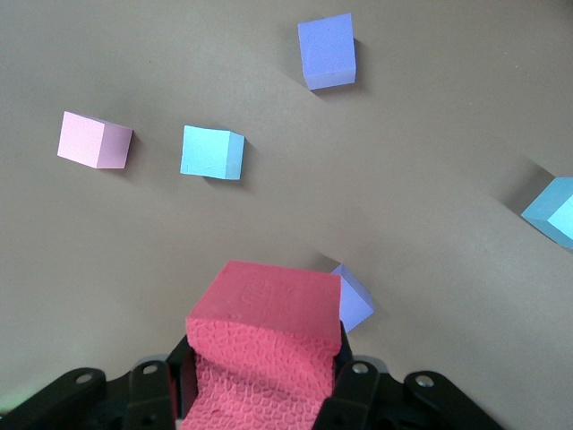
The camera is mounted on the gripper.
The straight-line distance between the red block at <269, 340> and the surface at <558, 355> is 50 centimetres.
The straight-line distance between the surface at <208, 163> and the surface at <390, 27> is 28 centimetres.
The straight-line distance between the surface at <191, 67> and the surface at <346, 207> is 29 centimetres.
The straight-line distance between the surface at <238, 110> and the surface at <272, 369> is 40 centimetres.
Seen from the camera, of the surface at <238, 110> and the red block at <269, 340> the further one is the surface at <238, 110>.
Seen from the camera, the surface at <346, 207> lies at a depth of 47 centimetres.
